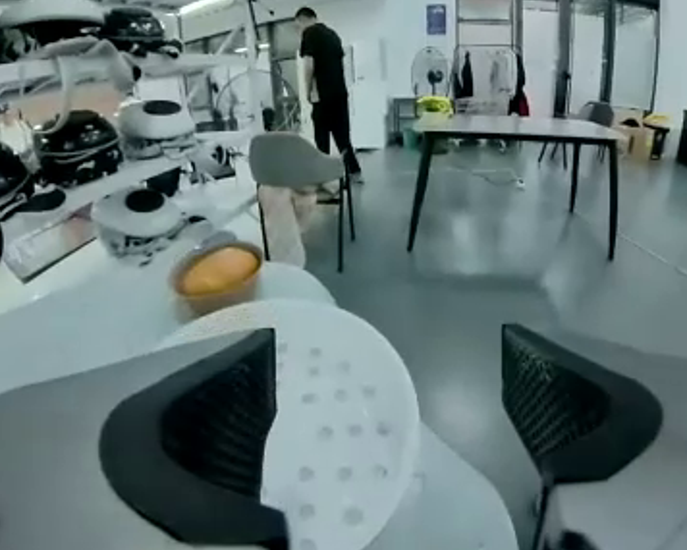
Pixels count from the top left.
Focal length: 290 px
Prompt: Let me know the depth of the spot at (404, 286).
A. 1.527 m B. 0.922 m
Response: A

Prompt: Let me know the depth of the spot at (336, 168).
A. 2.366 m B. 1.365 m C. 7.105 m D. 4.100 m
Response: B

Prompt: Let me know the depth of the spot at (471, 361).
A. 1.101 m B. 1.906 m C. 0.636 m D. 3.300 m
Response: A

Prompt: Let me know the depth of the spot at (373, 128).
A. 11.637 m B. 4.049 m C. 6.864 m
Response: B

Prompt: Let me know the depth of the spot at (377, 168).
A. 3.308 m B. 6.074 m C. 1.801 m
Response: A

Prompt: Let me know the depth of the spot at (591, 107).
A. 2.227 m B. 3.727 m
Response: A

